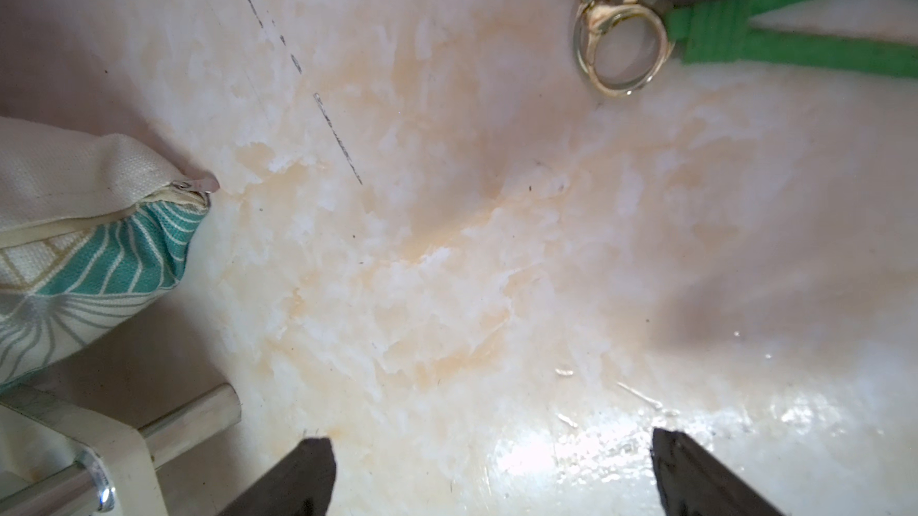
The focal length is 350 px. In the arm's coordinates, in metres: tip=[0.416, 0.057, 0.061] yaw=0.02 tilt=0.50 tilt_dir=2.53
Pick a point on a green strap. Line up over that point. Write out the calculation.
Green strap: pixel (713, 29)
Where the gripper would land: (543, 377)
Gap right in the image ~ 0.046 m
Gap up in the image ~ 0.108 m
Image right, in the arm's axes = (cos(yaw), sin(yaw)) = (cos(0.02), sin(0.02)) = (1.000, 0.020)
Image up, in the arm's axes = (-sin(yaw), cos(yaw)) = (-0.020, 1.000)
Move = gap right * image right + gap up * image up = 0.046 * (1.000, 0.020) + 0.108 * (-0.020, 1.000) = (0.044, 0.109) m
New position = tip + move = (0.416, 0.057) + (0.044, 0.109) = (0.460, 0.166) m
Length of the move = sqrt(0.044**2 + 0.109**2) = 0.118 m
Lined up to begin with (within 0.02 m)? 0.118 >= 0.02, so no
